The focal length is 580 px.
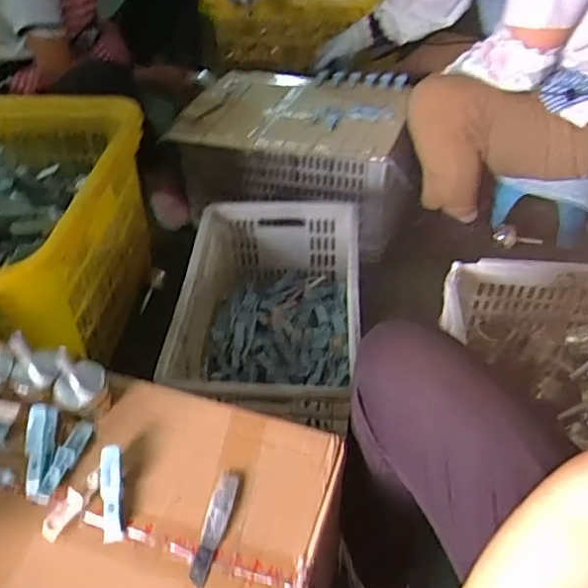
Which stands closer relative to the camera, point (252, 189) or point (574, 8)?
point (574, 8)

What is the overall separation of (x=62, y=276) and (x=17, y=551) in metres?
0.461

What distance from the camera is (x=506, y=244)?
140.7 centimetres

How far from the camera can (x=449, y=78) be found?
113.2 cm

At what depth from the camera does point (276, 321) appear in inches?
47.16

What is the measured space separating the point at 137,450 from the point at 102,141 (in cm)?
84.4

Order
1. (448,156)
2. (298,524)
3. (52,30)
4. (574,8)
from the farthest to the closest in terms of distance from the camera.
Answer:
1. (52,30)
2. (448,156)
3. (574,8)
4. (298,524)

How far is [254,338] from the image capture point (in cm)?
116.3

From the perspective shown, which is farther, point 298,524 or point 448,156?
point 448,156

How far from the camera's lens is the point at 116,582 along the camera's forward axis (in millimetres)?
568

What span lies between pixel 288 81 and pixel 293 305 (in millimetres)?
656

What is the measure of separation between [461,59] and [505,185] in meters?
0.331

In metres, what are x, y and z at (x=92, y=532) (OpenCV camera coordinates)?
(-0.218, 0.258, 0.613)

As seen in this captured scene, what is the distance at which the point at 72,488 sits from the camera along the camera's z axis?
625 millimetres

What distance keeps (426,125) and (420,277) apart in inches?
16.85

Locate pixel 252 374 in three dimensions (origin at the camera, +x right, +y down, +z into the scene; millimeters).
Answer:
(-77, 151, 1074)

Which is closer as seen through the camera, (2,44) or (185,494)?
(185,494)

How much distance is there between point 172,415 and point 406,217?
86.8cm

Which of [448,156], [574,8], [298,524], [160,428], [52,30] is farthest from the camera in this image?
[52,30]

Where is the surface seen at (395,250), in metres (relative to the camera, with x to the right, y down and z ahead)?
(0.248, -0.105, 1.431)

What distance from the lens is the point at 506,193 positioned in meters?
1.392

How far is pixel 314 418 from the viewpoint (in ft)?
2.949

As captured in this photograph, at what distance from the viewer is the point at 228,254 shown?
1190 mm
